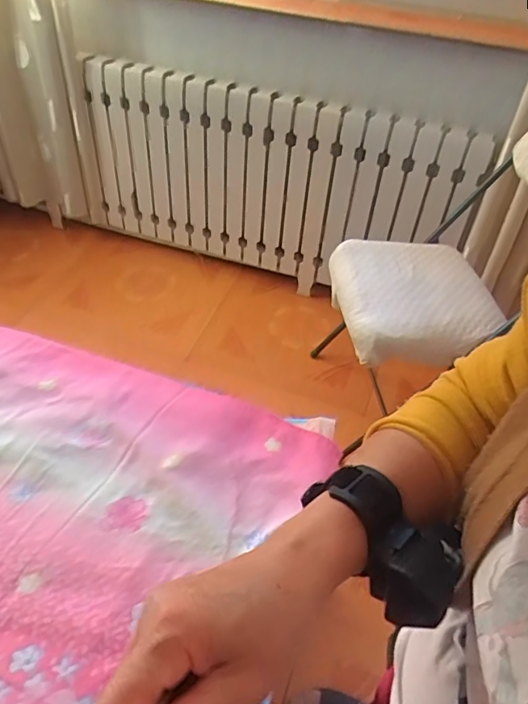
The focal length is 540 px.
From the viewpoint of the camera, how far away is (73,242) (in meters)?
2.093

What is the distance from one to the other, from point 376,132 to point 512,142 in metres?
0.367

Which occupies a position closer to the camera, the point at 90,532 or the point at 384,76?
the point at 90,532

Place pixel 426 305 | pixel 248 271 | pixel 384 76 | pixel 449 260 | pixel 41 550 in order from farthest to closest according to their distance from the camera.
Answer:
pixel 248 271, pixel 384 76, pixel 449 260, pixel 426 305, pixel 41 550

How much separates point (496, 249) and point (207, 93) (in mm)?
962

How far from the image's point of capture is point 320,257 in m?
1.826

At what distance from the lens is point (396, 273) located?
132.9cm

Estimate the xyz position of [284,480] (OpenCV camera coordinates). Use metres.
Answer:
(0.034, 0.210, 0.887)

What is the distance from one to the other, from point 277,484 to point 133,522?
0.231 meters

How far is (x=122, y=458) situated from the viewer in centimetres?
87.6

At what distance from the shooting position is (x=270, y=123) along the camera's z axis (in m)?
1.608

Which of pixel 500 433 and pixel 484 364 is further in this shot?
pixel 484 364

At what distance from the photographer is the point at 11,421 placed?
918 millimetres

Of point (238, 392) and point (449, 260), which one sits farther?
point (238, 392)

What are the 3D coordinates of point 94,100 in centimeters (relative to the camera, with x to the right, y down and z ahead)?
(-55.8, -82.6, 178.6)

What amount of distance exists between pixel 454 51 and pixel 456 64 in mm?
40

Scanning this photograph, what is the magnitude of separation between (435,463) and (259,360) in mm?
1396

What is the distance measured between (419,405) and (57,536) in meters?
0.614

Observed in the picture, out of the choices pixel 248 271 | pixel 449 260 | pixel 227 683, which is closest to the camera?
pixel 227 683

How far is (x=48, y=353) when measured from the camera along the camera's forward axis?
1.053 meters

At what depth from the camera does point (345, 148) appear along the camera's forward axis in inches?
62.44

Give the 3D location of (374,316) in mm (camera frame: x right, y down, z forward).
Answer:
(248, -79, 1223)

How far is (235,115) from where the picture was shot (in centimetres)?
162.3
